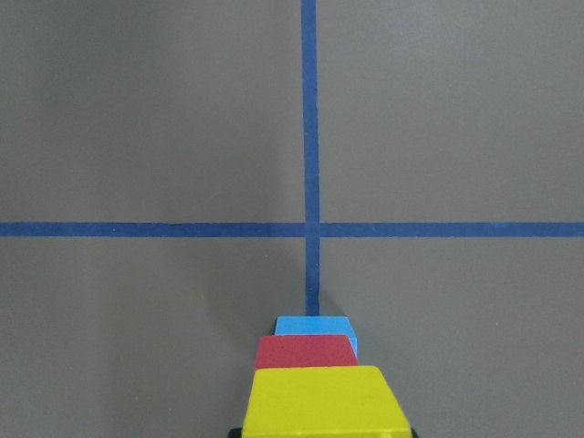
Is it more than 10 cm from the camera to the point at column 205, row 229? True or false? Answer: true
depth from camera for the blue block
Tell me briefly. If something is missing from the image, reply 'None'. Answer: 27.5 cm from the camera.
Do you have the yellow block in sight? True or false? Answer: true
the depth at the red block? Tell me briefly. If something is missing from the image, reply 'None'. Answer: 21.6 cm, roughly.
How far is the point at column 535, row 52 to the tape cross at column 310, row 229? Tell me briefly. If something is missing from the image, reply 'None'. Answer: Around 19.1 cm.
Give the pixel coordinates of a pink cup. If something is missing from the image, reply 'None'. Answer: None
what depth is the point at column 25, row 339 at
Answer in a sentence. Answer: The point at column 25, row 339 sits about 29.8 cm away.
